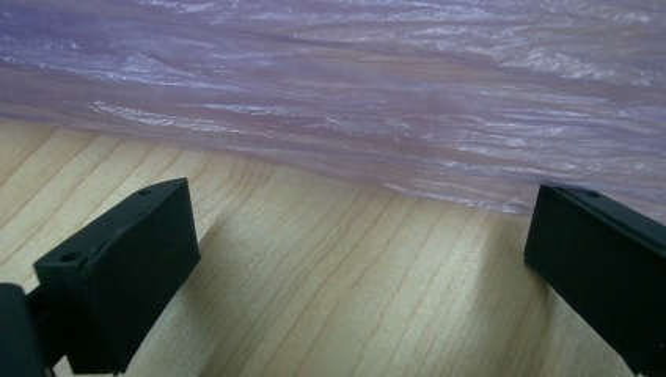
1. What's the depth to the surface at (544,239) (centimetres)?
8.0 cm
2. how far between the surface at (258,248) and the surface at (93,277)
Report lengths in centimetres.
4.6 cm
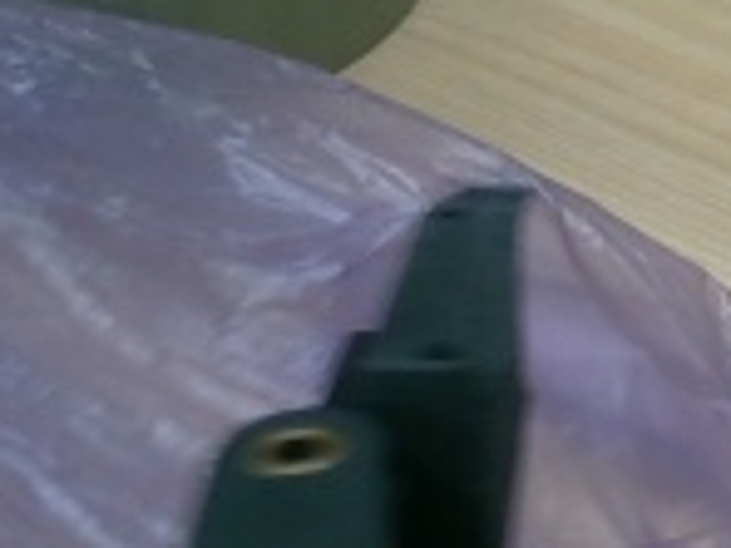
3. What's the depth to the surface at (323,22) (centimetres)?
26.2 cm
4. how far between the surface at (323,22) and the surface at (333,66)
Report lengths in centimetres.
1.5 cm
